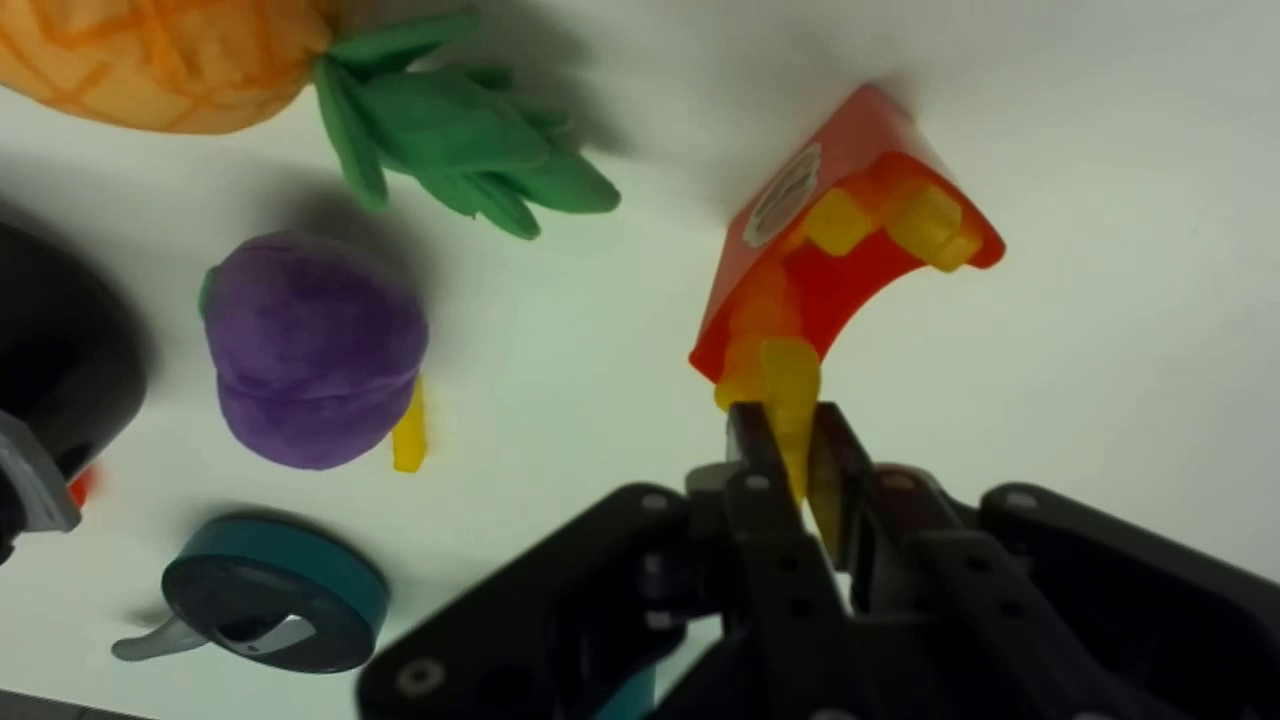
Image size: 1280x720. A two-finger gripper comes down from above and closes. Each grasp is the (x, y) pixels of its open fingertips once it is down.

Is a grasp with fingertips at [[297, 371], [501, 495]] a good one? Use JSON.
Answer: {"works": false, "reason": "finger_hits_object"}

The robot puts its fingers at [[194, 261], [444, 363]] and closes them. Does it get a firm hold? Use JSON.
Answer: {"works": true}

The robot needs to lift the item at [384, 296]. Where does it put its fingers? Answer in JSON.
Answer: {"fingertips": [[194, 265], [436, 393]]}

